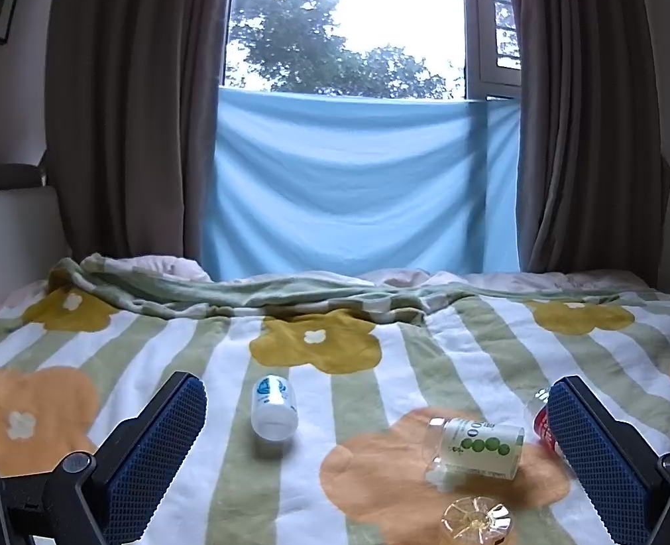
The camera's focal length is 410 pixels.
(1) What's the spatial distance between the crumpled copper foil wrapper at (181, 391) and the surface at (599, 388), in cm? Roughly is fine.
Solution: not visible
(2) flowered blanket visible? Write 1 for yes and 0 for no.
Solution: 1
